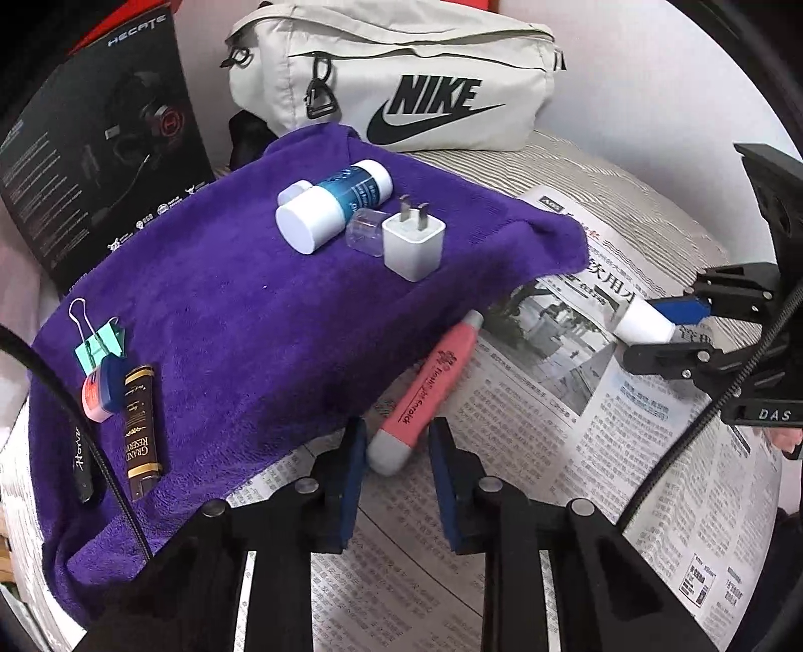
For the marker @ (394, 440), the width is 1.4 cm.
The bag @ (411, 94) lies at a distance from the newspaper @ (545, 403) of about 27.3 cm.
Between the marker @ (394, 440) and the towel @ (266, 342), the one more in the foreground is the marker.
